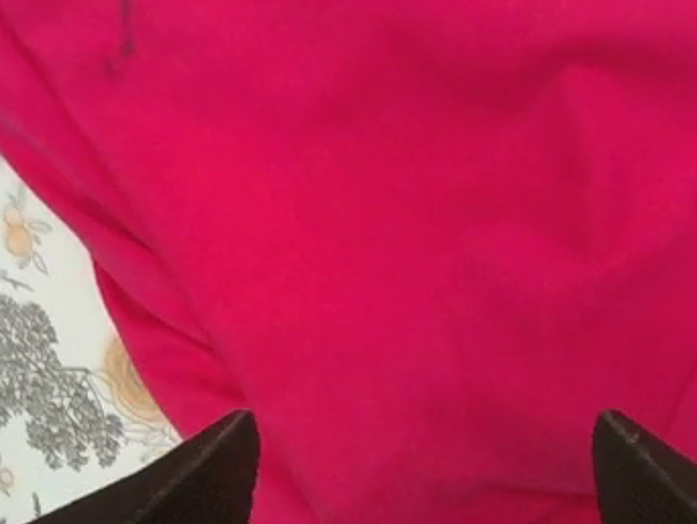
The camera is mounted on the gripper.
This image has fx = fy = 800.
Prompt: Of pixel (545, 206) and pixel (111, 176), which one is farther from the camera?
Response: pixel (111, 176)

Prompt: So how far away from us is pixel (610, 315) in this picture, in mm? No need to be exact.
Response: 214

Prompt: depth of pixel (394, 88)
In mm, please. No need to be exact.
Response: 245

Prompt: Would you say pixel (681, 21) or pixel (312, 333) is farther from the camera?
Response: pixel (312, 333)

